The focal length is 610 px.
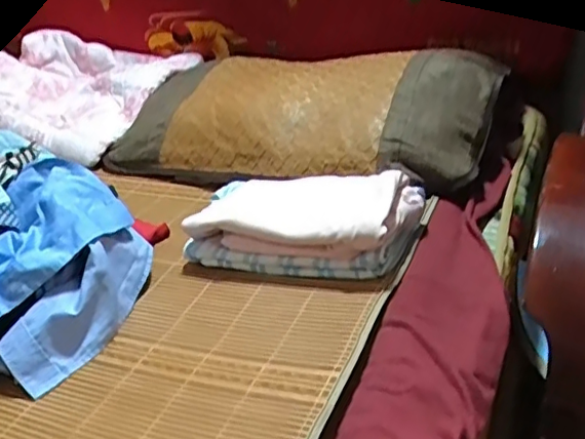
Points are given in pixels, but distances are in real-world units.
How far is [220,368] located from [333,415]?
13.3 centimetres

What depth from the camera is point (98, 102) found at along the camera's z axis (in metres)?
1.214

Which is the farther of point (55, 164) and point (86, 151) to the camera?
point (86, 151)

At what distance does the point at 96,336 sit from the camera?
0.673 metres

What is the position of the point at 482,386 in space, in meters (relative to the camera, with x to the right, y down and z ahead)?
(0.179, 0.157, 0.577)

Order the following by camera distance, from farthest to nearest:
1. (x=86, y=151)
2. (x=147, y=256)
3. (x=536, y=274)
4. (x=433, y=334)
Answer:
(x=86, y=151) → (x=147, y=256) → (x=433, y=334) → (x=536, y=274)

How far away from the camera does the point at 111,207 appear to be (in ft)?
2.503

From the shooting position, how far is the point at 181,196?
0.972 metres

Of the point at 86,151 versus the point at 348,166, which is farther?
the point at 86,151

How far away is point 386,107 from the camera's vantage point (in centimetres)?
89.3

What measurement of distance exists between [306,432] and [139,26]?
3.551 ft

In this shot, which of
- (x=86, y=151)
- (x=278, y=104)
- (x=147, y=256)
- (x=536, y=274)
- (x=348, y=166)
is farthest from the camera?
(x=86, y=151)

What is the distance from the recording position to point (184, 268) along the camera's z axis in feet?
2.580

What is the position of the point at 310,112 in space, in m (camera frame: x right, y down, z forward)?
(0.028, -0.166, 0.950)

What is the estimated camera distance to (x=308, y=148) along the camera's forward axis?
91.3cm

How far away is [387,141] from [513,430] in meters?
0.421

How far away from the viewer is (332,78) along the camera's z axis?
1030mm

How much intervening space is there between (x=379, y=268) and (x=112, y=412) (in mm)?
318

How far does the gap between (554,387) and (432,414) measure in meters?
0.118

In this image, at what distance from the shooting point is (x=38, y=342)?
63.8cm

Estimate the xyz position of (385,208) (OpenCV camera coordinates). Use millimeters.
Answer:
(103, -12, 681)

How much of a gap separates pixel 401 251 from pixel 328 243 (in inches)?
3.78

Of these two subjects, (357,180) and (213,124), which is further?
(213,124)
